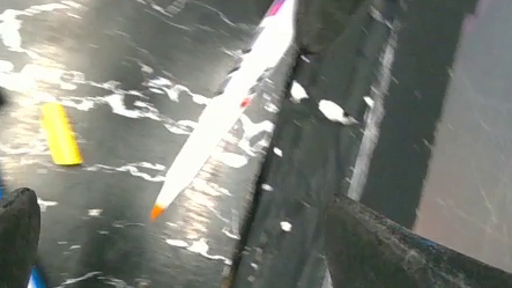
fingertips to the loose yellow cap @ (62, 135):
19 cm
